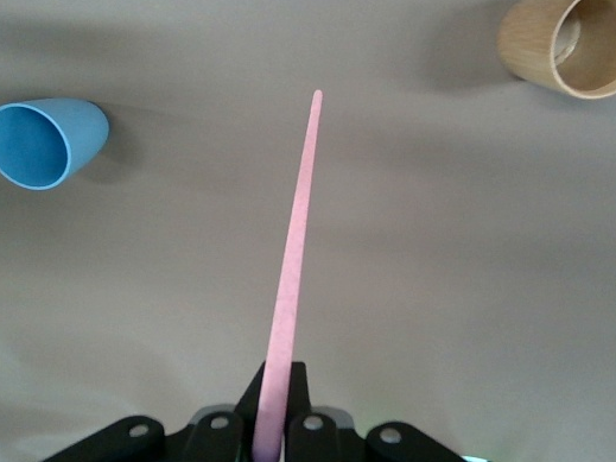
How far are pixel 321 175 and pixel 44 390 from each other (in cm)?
52.2

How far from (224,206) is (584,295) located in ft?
1.473

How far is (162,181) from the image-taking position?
0.528 m

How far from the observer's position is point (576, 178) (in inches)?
19.58

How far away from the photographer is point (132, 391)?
66.4 centimetres

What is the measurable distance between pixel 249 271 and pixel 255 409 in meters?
0.443

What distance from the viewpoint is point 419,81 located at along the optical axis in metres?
0.466

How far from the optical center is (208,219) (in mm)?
545

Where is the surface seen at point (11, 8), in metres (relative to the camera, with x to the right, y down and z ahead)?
(-0.301, -0.226, 0.461)

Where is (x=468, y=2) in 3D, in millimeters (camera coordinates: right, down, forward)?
(155, -220, 433)

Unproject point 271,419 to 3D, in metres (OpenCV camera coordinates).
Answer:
(-0.010, 0.053, 0.129)

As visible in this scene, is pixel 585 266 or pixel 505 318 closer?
pixel 585 266

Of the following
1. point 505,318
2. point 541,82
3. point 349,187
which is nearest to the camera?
point 541,82

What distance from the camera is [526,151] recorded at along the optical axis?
1.603 feet

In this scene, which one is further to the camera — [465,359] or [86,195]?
[465,359]

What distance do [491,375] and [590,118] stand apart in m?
0.348

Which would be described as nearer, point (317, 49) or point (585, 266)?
point (317, 49)

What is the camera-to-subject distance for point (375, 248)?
0.547 meters

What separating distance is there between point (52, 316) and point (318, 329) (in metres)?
0.357

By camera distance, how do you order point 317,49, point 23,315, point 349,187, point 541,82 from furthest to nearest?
point 23,315 → point 349,187 → point 317,49 → point 541,82

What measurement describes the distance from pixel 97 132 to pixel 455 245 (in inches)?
16.29

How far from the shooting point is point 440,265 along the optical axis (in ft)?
1.808

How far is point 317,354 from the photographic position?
2.026 feet
